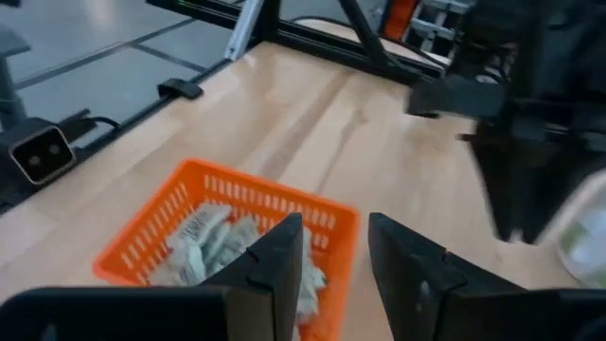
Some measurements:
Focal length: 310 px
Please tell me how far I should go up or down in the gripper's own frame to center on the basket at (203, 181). 4.3 cm down
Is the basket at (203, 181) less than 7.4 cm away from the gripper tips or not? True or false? false
